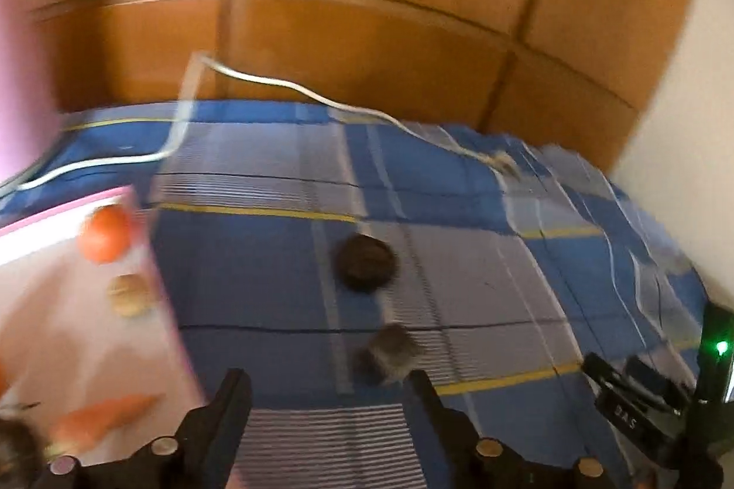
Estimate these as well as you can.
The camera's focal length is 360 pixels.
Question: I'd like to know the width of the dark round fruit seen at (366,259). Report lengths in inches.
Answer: Approx. 1.6 inches

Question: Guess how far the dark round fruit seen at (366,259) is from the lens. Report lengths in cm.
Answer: Approx. 24.0 centimeters

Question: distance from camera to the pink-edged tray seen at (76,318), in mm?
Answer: Approx. 184 millimeters

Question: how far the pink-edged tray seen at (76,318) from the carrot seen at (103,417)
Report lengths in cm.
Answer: Approx. 7.8 centimeters

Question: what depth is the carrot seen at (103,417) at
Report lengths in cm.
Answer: Approx. 14.0 centimeters

